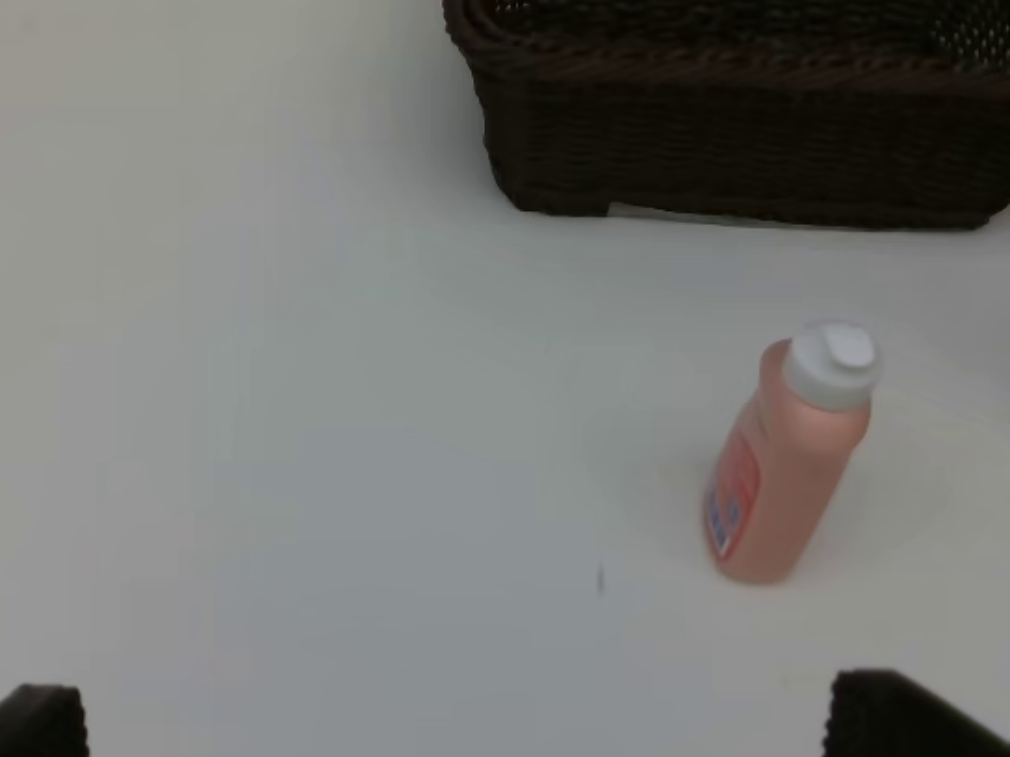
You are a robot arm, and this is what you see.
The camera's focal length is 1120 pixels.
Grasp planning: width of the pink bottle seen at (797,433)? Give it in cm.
3.9 cm
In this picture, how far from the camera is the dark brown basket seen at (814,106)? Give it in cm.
45.7 cm
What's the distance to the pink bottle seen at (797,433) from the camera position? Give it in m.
0.342 m
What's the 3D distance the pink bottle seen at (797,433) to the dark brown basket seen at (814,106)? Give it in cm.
18.0 cm
